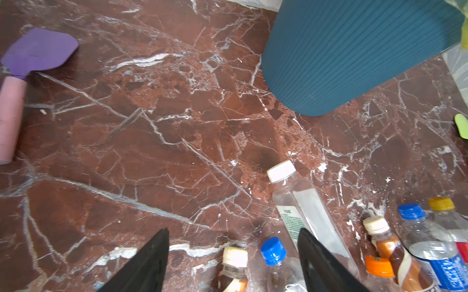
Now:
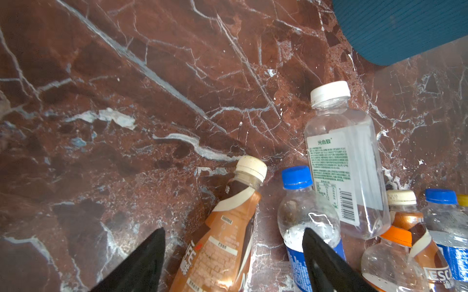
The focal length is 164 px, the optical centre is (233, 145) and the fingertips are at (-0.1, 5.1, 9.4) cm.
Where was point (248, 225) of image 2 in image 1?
out of view
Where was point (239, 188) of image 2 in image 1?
[226, 282]
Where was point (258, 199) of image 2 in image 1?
[244, 286]
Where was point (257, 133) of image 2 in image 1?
[235, 218]
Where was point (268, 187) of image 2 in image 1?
[255, 261]
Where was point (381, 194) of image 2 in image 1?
[343, 244]
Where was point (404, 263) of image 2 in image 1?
out of view
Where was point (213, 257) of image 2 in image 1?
out of view
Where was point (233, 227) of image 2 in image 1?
out of view
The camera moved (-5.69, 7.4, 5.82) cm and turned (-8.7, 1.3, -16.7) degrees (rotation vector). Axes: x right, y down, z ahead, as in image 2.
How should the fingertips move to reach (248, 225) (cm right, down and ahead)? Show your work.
In image 1: out of view, so can't triangulate
Estimated depth ≈ 14.7 cm
Right of the camera ≈ 1.3 cm
Down from the camera ≈ 6.7 cm
From the fingertips = (right, down, depth) − fingertips = (1.3, 6.7, 14.7) − (-0.1, 5.1, 9.4) = (1.4, 1.6, 5.3) cm
Between the fingers? no
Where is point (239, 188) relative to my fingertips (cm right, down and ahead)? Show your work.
In image 1: (226, 282)
Lens distortion: small, but non-square pixels can throw off triangulation
Estimated depth ≈ 15.6 cm
Right of the camera ≈ 0.6 cm
Down from the camera ≈ 3.8 cm
From the fingertips = (right, down, depth) − fingertips = (0.6, 3.8, 15.6) − (-0.1, 5.1, 9.4) = (0.7, -1.3, 6.2) cm
Between the fingers? no
